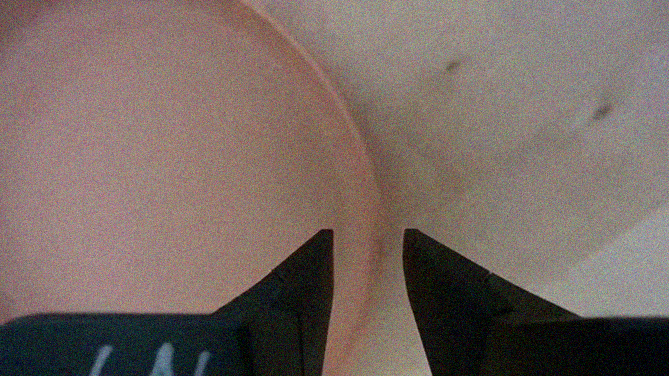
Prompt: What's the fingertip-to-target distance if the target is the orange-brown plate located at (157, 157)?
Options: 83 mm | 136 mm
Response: 83 mm

